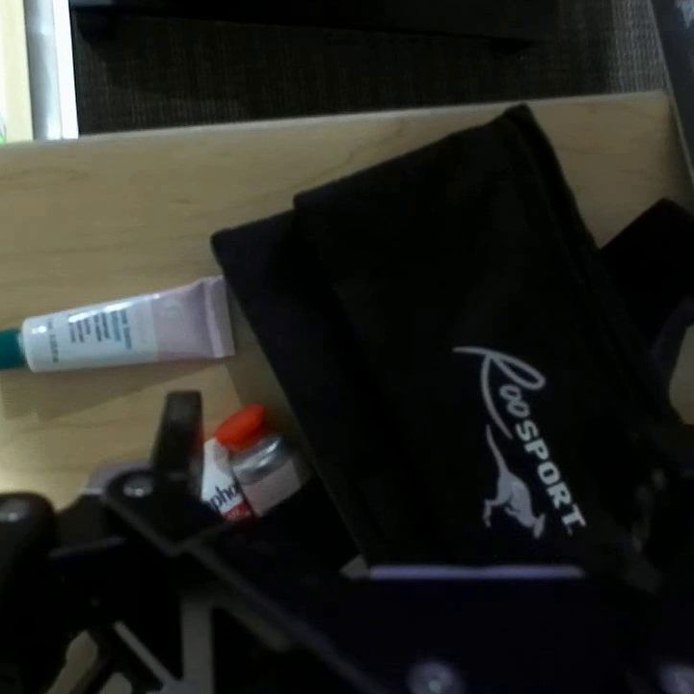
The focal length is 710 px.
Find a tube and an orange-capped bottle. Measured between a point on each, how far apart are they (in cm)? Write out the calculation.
Tube: at (116, 329), depth: about 20.3 cm
Orange-capped bottle: at (265, 467), depth: about 20.3 cm
Gap in the image plane: about 5.8 cm
Depth gap = 20.3 - 20.3 = 0.0 cm
Total distance = sqrt(gap in the image plane^2 + depth gap^2) = sqrt(5.8^2 + 0.0^2) = 5.8 cm
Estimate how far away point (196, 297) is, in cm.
21.2
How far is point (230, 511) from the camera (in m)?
0.205
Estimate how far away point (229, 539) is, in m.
0.094
